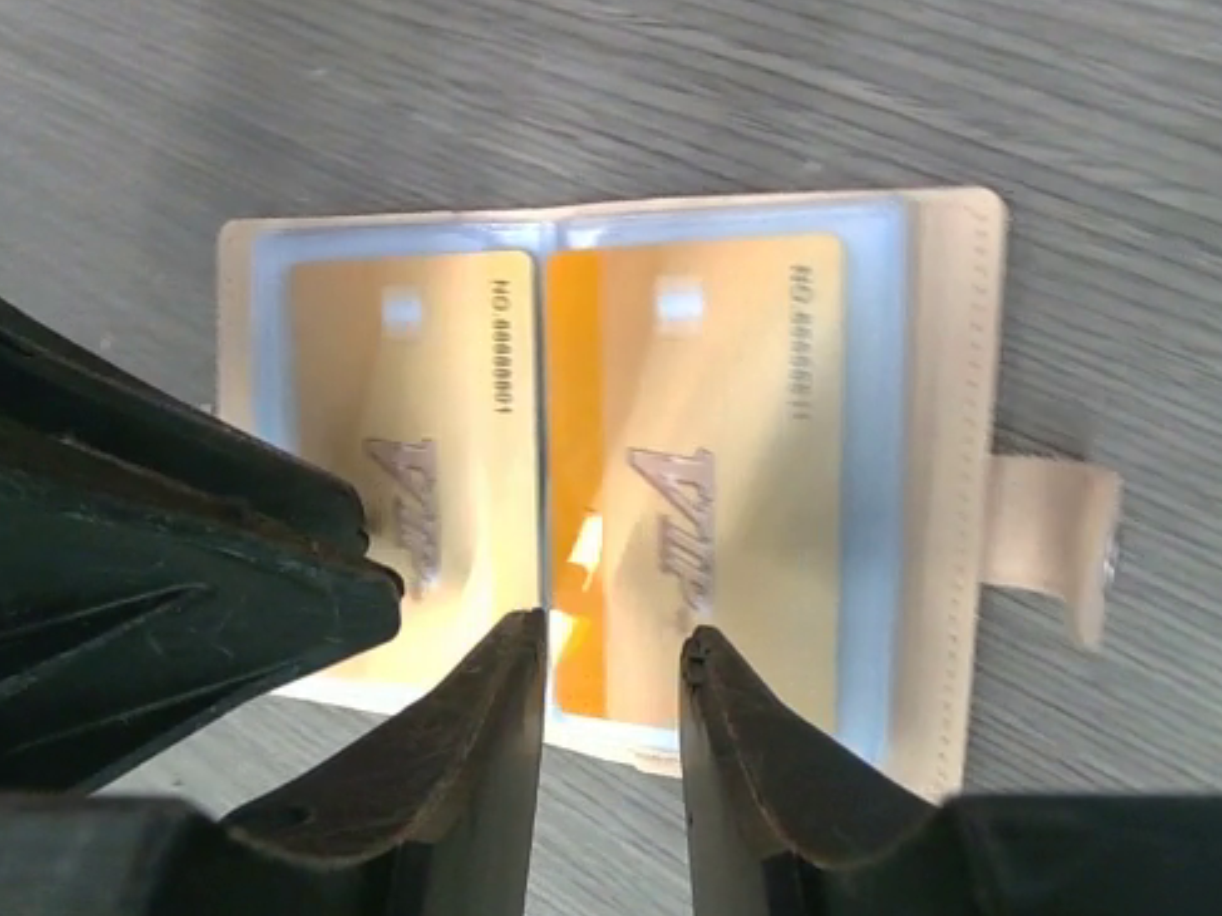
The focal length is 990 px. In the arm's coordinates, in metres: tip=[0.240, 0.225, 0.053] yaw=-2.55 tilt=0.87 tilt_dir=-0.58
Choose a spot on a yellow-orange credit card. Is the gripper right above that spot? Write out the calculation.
Yellow-orange credit card: pixel (691, 352)
Going straight down, the gripper lands at: (677, 608)
Error right in the image ~ 0.003 m
Error up in the image ~ 0.045 m
Image right, in the arm's axes = (cos(yaw), sin(yaw)) = (cos(-2.55), sin(-2.55)) = (-0.830, -0.558)
Image up, in the arm's axes = (-sin(yaw), cos(yaw)) = (0.558, -0.830)
Move = error right * image right + error up * image up = 0.003 * (-0.830, -0.558) + 0.045 * (0.558, -0.830) = (0.023, -0.039) m
New position = tip + move = (0.240, 0.225) + (0.023, -0.039) = (0.263, 0.186) m
Distance to move = sqrt(0.023**2 + (-0.039)**2) = 0.045 m
Lined up (within 0.02 m)? 0.045 >= 0.02, so no
